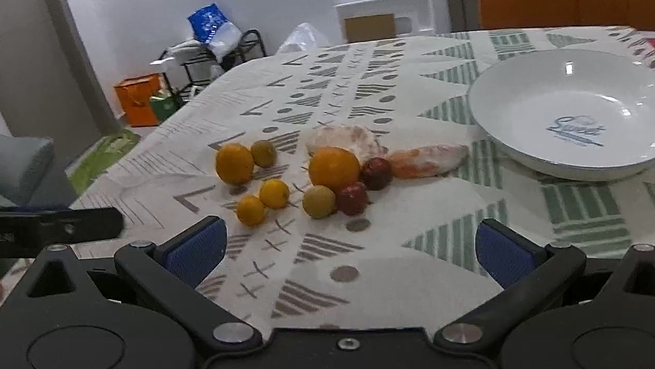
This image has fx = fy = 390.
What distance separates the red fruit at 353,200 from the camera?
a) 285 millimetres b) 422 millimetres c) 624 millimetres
a
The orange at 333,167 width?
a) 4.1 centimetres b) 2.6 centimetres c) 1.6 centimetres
a
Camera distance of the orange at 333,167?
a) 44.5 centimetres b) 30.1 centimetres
b
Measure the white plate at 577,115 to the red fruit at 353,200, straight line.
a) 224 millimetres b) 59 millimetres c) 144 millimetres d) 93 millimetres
a
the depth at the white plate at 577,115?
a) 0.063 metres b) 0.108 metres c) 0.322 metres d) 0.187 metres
c
